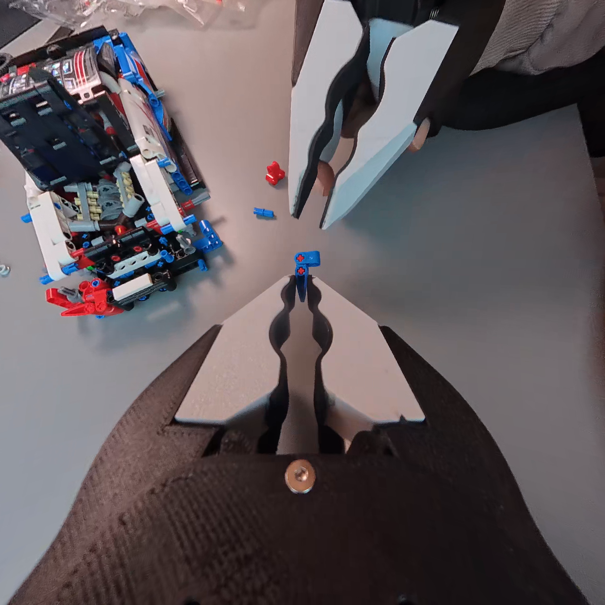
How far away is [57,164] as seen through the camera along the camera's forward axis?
16.3 centimetres

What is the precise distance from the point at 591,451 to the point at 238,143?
1.062 ft

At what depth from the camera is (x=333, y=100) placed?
0.438 feet

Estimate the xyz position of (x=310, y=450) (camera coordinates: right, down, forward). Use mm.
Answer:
(5, 83, 143)

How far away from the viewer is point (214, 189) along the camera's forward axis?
8.69 inches

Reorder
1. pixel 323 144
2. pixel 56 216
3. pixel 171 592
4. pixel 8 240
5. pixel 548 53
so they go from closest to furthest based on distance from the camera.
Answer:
pixel 171 592 → pixel 323 144 → pixel 56 216 → pixel 548 53 → pixel 8 240

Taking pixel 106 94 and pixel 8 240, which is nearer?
pixel 106 94

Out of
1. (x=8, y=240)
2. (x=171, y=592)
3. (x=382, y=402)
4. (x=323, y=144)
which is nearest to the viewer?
(x=171, y=592)

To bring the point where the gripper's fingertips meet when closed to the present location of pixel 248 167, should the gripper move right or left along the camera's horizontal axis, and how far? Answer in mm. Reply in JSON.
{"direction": "left", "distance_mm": 48}

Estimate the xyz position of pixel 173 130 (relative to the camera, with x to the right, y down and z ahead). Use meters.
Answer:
(-0.123, -0.164, 0.242)

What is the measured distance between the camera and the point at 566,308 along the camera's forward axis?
0.15 meters

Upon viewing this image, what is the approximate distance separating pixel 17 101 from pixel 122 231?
0.255 feet

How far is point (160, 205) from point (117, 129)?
0.209 feet

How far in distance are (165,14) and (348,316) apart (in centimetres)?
49.5

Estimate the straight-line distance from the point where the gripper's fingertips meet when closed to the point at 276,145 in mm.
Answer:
153

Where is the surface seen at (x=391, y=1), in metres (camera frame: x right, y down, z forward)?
(0.043, -0.145, 0.122)

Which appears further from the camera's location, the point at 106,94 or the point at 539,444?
the point at 106,94

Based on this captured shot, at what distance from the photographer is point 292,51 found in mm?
280

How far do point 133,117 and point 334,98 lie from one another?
0.514ft

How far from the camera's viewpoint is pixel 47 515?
0.14 metres

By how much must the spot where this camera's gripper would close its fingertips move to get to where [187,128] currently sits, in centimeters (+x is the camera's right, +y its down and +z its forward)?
(-11.5, -15.8, 10.0)

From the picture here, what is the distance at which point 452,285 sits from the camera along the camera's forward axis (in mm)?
168

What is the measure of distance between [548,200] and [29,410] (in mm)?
384

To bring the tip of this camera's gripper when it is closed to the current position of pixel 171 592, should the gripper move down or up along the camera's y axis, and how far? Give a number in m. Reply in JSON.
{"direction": "down", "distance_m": 0.057}

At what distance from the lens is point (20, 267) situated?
0.690 ft

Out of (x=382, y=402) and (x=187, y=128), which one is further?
(x=187, y=128)

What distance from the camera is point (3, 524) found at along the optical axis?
0.473ft
